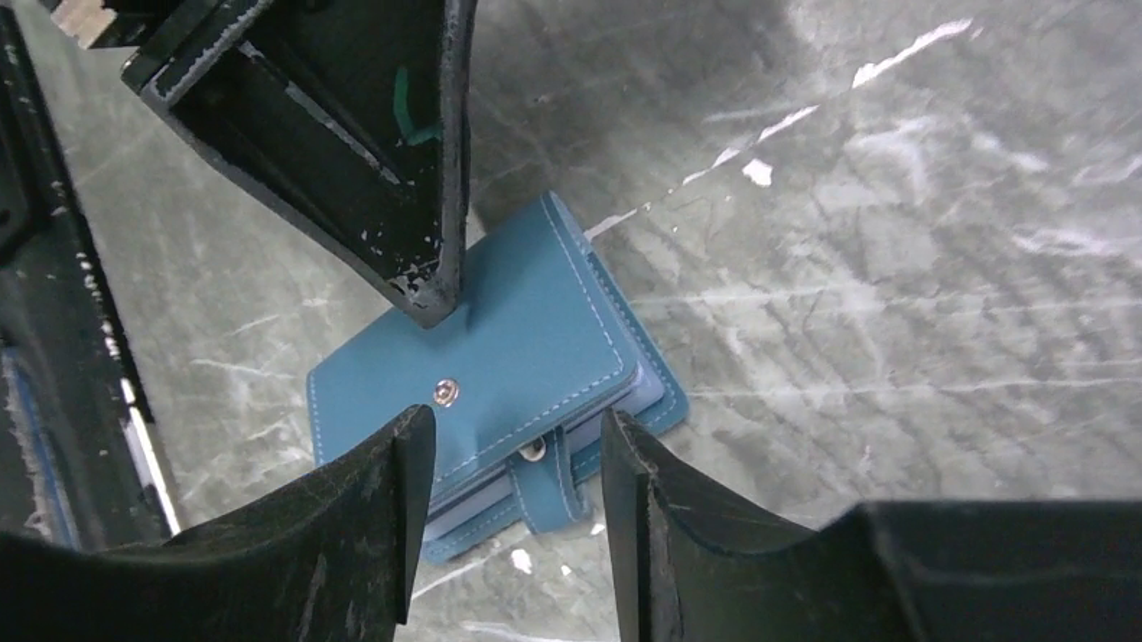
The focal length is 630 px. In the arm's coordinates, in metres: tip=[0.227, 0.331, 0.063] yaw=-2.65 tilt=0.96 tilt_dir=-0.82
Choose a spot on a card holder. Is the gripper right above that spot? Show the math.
Card holder: pixel (540, 357)
Where the gripper would land: (530, 419)
Gap right in the picture ≈ 0.000 m
Gap up in the picture ≈ 0.016 m
Picture right, in the arm's axes = (cos(yaw), sin(yaw)) = (cos(-2.65), sin(-2.65)) = (-0.882, -0.472)
Picture up, in the arm's axes = (-sin(yaw), cos(yaw)) = (0.472, -0.882)
Move = gap right × picture right + gap up × picture up = 0.000 × (-0.882, -0.472) + 0.016 × (0.472, -0.882) = (0.008, -0.014) m
New position = tip + move = (0.227, 0.331) + (0.008, -0.014) = (0.235, 0.317) m
Distance to move = √(0.008² + (-0.014)²) = 0.016 m
Lined up (within 0.02 m)? 0.016 < 0.02, so yes
